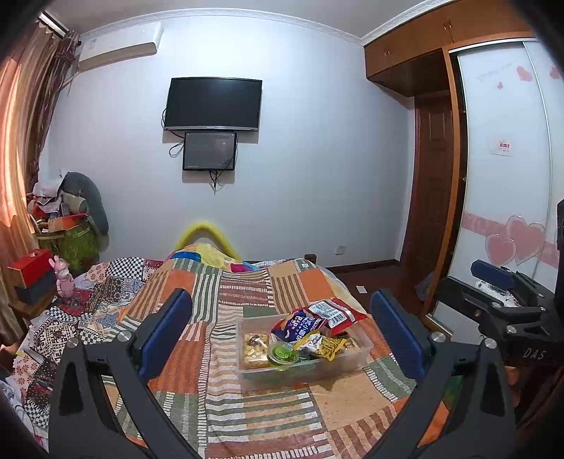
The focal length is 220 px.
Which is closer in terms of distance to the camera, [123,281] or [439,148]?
[123,281]

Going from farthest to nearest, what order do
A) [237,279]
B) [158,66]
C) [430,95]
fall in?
[430,95], [158,66], [237,279]

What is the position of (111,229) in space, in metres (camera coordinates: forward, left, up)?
(1.397, 1.433, -0.012)

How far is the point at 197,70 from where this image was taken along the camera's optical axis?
1.291m

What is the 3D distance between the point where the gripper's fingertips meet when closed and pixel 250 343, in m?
0.282

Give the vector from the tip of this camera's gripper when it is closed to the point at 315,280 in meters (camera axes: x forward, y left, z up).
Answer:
(0.710, -0.130, -0.172)

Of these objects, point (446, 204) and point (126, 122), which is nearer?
point (126, 122)

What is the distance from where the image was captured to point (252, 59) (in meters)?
1.387

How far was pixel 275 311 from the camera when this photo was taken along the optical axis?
692 millimetres

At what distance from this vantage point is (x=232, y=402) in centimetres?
29.1

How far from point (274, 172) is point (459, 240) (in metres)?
1.451

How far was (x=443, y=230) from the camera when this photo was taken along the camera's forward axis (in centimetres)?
164.9

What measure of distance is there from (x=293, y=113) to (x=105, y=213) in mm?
1758

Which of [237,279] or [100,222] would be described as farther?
[100,222]

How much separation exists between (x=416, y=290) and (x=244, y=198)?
5.594 ft

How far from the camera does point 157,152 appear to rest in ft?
4.553

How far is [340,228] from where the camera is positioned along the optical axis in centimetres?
201.4

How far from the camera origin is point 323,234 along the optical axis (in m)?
1.977

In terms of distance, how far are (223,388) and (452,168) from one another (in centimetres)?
225.6

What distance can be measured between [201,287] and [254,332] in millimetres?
365

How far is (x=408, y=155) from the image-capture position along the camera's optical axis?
80.80 inches

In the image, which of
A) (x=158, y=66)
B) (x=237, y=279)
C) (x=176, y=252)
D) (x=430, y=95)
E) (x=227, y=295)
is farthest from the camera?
(x=430, y=95)

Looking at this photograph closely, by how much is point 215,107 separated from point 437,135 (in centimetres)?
208.1

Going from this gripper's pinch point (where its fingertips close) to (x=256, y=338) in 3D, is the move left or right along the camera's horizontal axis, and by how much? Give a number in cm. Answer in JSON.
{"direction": "left", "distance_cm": 4.8}

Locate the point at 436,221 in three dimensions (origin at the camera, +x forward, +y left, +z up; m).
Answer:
(1.745, -1.515, 0.066)

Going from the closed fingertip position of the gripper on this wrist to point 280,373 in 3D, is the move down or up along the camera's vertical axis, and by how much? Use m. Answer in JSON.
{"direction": "down", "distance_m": 0.213}

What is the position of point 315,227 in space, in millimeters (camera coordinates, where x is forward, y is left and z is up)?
(1935, -295, 7)
